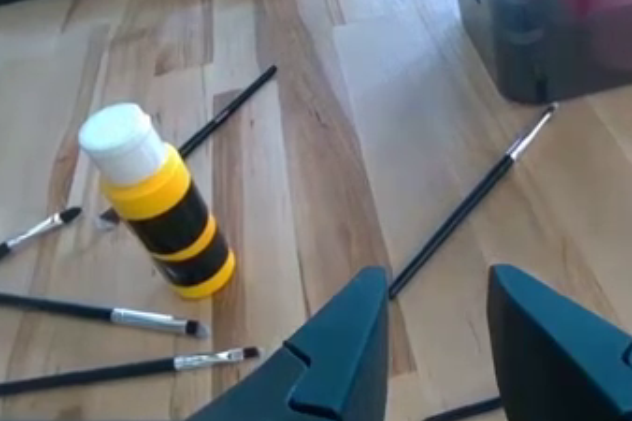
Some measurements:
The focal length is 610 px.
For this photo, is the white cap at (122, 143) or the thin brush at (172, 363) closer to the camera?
white cap
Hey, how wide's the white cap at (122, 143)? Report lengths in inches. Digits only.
1.0
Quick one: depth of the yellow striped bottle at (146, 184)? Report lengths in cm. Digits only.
24.3
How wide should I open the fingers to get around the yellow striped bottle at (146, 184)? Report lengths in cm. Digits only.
3.2
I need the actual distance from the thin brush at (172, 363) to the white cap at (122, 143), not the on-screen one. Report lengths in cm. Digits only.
10.3
